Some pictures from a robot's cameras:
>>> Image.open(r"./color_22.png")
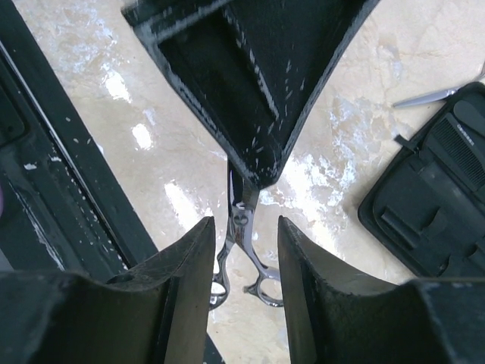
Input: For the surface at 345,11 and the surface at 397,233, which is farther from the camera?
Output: The surface at 397,233 is more distant.
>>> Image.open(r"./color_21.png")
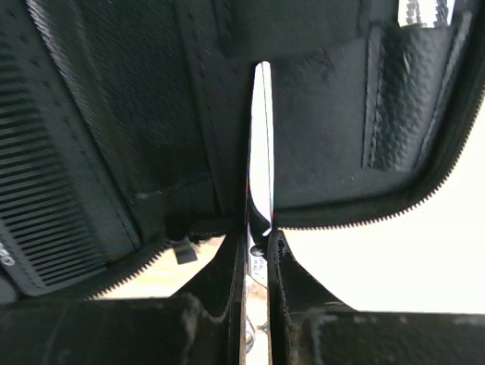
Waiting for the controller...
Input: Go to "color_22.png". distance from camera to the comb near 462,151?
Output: It's roughly 34.3 cm from the lens.
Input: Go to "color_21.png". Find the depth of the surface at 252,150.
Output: Its depth is about 12.0 cm.
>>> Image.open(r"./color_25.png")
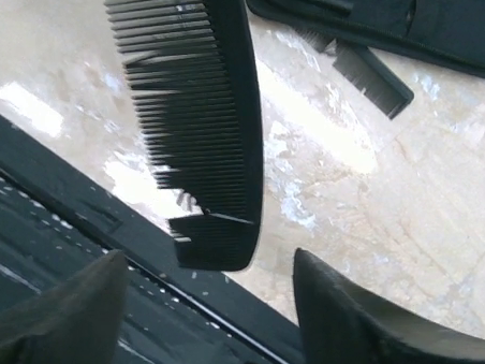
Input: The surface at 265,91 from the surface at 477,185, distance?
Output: Roughly 20.3 cm.
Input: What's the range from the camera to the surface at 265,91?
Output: About 34.1 cm from the camera.
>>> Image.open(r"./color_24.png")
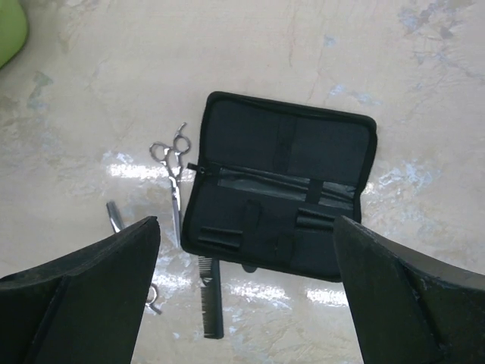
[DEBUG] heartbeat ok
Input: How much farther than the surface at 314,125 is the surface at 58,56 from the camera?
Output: Estimated 6.0 cm.
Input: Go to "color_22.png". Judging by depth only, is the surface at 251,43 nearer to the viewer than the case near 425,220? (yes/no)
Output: yes
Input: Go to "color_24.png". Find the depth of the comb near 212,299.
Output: It's 39.9 cm away.
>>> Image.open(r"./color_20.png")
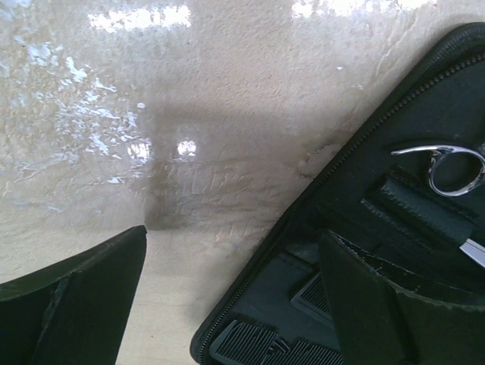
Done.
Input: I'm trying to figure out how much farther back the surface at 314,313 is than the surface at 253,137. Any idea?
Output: Approximately 3.3 cm.
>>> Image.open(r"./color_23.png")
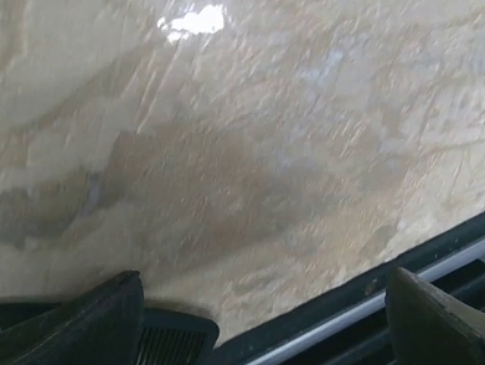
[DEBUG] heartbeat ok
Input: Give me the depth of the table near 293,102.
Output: Depth: 14.9 cm.
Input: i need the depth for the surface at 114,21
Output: About 11.8 cm.
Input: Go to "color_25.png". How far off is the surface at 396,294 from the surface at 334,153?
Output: Just about 14.4 cm.
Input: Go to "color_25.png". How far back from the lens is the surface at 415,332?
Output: 7.7 cm.
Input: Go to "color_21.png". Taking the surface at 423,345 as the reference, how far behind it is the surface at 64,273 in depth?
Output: by 10.1 cm
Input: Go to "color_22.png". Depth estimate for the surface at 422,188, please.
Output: It's roughly 34.5 cm from the lens.
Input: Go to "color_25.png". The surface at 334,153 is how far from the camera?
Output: I'd say 35.7 cm.
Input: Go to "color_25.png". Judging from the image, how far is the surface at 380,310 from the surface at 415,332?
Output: Around 1.4 cm.
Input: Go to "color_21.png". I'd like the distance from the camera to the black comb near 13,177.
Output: 10.3 cm, roughly.
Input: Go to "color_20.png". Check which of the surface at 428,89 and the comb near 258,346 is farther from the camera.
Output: The comb near 258,346 is further.
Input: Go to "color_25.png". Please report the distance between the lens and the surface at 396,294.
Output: Depth: 38.5 cm.
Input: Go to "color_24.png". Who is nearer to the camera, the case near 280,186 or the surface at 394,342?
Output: The surface at 394,342.
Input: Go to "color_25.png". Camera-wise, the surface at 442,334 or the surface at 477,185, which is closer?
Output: The surface at 442,334 is nearer the lens.
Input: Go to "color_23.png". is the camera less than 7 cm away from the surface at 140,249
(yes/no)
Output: no
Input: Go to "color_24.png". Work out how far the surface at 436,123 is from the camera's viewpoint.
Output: Roughly 39.0 cm from the viewpoint.
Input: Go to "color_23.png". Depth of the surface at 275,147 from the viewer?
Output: That's 15.4 cm.
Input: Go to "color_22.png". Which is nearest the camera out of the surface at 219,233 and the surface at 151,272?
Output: Looks like the surface at 151,272.
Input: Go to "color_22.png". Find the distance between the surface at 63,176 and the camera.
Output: The depth is 33.3 cm.
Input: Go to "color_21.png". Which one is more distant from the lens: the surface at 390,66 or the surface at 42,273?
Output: The surface at 42,273 is the more distant one.
